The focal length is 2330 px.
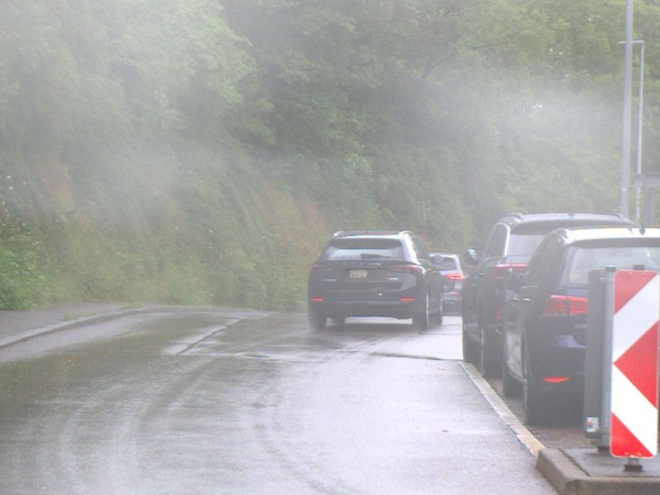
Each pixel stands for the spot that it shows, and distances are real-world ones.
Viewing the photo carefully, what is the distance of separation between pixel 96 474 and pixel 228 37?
163 ft

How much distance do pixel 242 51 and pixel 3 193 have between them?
31.3m

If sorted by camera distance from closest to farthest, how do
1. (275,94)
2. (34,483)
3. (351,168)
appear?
(34,483) → (275,94) → (351,168)

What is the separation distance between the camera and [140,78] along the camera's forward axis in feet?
174

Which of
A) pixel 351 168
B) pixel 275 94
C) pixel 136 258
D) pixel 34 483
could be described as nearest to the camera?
pixel 34 483

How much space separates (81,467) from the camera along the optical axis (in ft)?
46.7

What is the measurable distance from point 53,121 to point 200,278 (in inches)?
463

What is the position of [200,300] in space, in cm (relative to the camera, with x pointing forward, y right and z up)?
(5552, -309, -126)

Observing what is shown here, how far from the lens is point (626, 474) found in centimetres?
1250

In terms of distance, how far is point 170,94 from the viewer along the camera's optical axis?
187ft

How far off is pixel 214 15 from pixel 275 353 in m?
51.4

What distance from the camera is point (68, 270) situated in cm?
4027

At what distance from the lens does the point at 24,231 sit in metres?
39.7

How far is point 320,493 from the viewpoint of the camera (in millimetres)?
12711

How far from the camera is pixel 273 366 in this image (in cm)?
1273

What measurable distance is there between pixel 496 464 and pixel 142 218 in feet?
130

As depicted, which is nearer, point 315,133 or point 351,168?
point 315,133

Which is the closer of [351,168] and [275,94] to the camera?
[275,94]

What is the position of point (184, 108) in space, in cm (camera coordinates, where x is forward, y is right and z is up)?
(5532, -347, 328)

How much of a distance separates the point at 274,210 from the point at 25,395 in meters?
29.2

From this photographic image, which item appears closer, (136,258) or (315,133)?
(136,258)

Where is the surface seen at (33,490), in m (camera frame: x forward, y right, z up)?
(12.89, -1.65, -1.34)

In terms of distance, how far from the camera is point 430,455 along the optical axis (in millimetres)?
12553
